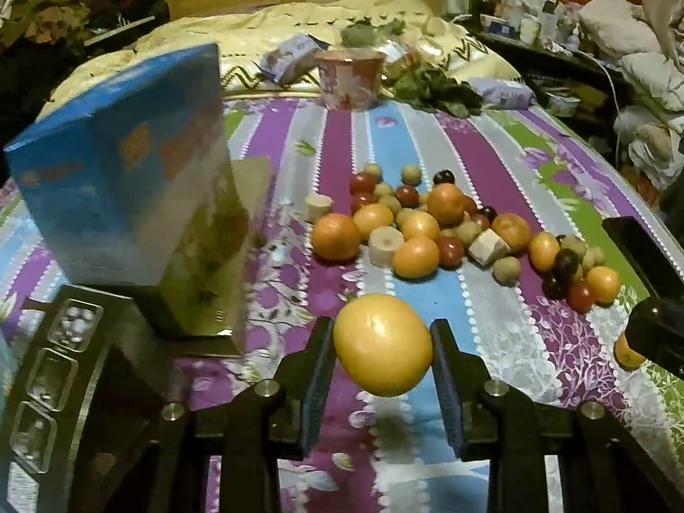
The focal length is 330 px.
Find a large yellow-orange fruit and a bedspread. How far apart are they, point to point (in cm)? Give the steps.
Large yellow-orange fruit: pixel (383, 342), depth ≈ 9.9 cm
Bedspread: pixel (383, 500), depth ≈ 15.0 cm
Difference in the image plane ≈ 12.1 cm
Depth difference = 15.0 - 9.9 = 5.1 cm
Straight-line distance = √(difference in the image plane² + depth difference²) = √(12.1² + 5.1²) = 13.1 cm
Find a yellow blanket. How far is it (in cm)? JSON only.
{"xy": [242, 36], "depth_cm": 73.8}
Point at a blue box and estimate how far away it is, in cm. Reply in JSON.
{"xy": [124, 177], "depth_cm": 11.3}
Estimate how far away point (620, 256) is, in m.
0.308
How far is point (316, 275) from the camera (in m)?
0.272
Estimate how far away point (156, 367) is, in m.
0.148
